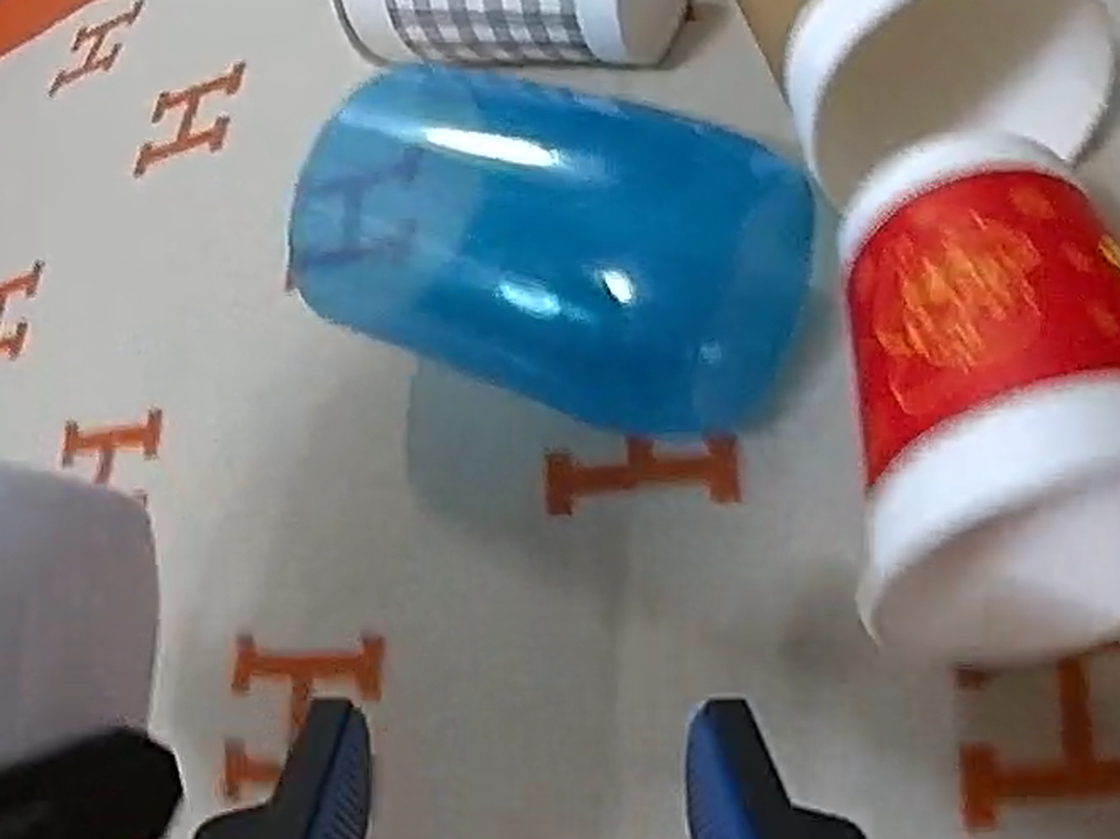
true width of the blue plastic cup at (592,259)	6.4 cm
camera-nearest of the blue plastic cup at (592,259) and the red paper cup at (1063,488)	The red paper cup
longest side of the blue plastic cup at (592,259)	11.3 cm
